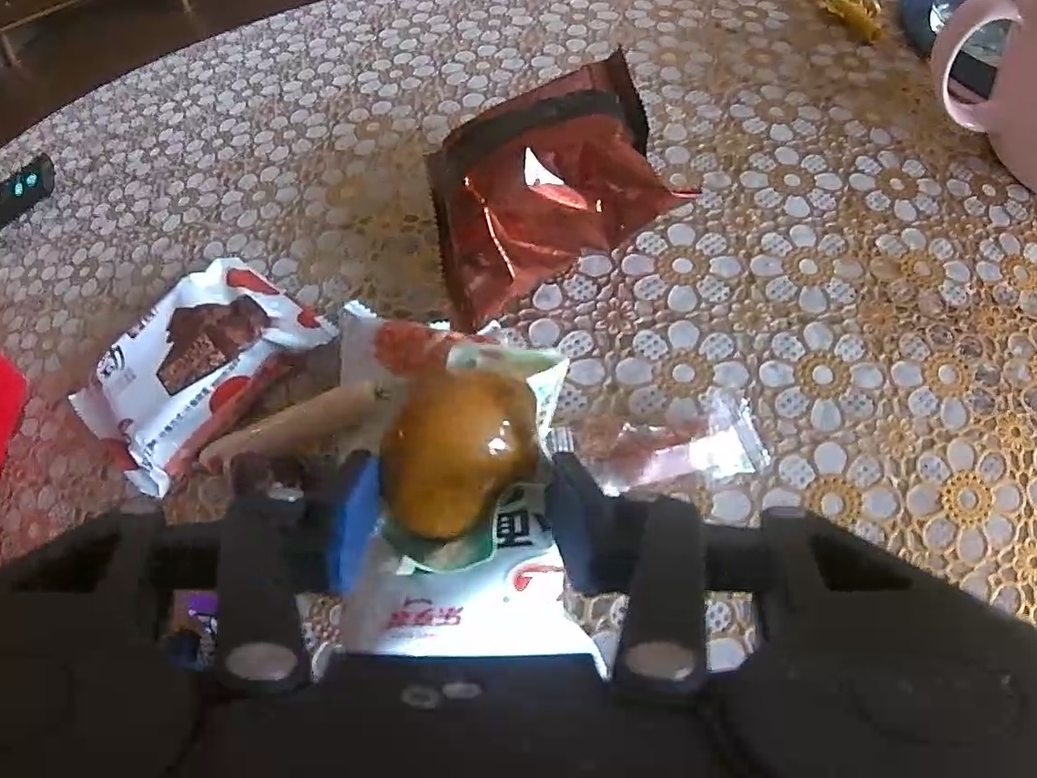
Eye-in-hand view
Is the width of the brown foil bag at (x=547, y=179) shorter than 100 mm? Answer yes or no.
Yes.
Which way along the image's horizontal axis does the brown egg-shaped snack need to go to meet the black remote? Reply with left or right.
Left.
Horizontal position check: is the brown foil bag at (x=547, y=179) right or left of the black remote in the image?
Right.
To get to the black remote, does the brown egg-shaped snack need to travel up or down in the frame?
Up.
